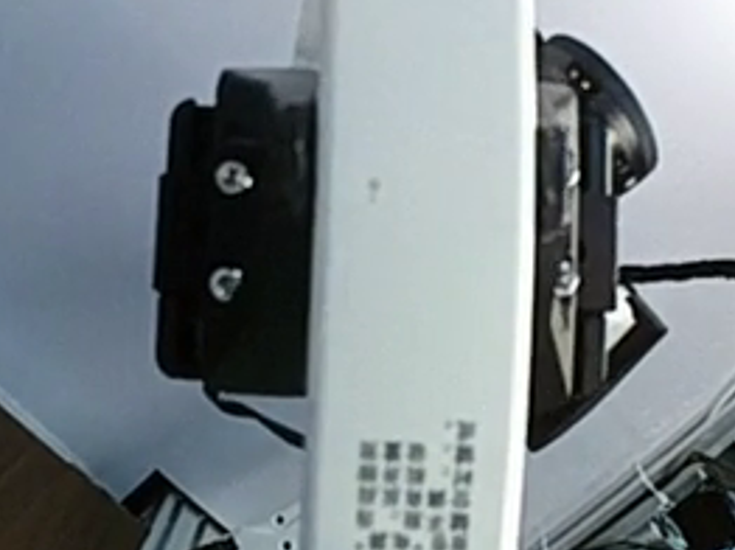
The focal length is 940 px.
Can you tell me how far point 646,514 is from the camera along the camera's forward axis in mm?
808

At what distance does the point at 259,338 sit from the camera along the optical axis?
18.2 centimetres

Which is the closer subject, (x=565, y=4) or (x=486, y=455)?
(x=486, y=455)

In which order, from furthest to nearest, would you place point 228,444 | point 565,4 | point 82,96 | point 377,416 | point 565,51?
point 228,444
point 82,96
point 565,4
point 565,51
point 377,416

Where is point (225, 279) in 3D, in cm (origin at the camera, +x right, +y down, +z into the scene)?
(-2.8, 0.1, 18.3)

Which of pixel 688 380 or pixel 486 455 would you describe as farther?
pixel 688 380

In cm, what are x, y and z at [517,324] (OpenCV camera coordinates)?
(1.9, 0.6, 11.9)

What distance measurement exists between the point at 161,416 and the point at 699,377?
0.48 metres

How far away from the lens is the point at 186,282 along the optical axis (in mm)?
194

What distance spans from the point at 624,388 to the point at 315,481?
0.71 m

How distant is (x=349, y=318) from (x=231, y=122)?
8.1 cm

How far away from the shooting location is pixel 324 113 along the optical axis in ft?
0.39

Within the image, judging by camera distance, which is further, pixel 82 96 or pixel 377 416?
pixel 82 96

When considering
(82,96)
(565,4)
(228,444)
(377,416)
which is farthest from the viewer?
(228,444)

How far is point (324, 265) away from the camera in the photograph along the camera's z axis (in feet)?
0.39

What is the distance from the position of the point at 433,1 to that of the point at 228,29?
0.63 m

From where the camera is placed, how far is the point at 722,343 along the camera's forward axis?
76.9 cm

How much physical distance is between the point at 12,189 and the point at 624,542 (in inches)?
24.73

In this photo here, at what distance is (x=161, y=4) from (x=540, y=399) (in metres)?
0.62

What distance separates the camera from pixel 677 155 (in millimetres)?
726

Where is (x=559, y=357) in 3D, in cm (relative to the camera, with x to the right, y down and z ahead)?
(3.7, 1.6, 17.8)

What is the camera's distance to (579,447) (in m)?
0.81

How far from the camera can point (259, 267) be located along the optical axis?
182 millimetres
